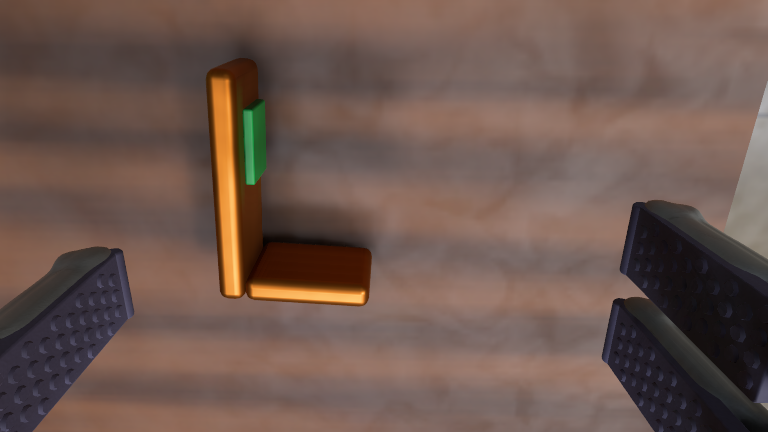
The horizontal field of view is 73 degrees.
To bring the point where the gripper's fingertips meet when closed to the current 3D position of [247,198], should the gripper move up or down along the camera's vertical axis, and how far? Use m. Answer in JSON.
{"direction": "up", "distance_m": 0.024}

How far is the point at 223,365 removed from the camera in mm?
280

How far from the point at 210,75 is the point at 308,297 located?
0.311 ft

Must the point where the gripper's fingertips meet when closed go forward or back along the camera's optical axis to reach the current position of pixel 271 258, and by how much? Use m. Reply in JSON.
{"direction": "forward", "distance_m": 0.103}

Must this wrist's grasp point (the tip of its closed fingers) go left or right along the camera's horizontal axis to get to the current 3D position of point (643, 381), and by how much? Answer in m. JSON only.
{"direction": "right", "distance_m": 0.061}

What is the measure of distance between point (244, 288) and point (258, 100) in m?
0.078

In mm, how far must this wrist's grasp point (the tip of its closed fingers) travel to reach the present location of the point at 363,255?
112

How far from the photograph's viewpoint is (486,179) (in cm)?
23.7

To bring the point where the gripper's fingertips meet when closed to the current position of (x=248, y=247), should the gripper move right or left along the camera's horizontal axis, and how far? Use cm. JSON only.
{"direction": "left", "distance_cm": 5.5}

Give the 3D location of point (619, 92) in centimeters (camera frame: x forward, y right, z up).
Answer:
(22.1, 10.1, 5.3)

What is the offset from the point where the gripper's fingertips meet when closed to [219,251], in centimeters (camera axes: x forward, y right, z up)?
(8.0, -6.4, 0.2)

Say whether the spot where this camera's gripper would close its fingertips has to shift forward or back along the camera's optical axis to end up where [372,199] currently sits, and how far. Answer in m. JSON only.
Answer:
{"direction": "forward", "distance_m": 0.112}

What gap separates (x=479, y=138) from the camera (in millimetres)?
230

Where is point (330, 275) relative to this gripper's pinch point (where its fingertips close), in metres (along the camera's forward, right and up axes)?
(0.092, -0.021, -0.009)

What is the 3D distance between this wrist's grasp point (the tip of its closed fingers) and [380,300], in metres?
0.136

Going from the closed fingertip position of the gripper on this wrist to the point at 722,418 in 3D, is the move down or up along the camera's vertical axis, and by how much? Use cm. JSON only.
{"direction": "down", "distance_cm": 2.0}

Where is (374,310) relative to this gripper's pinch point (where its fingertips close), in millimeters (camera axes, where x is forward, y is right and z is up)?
(136, -3, -32)

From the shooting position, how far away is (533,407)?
0.289 meters

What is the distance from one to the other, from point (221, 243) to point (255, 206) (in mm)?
26

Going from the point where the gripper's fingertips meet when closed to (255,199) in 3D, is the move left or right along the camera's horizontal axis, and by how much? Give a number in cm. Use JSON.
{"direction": "left", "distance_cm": 5.4}
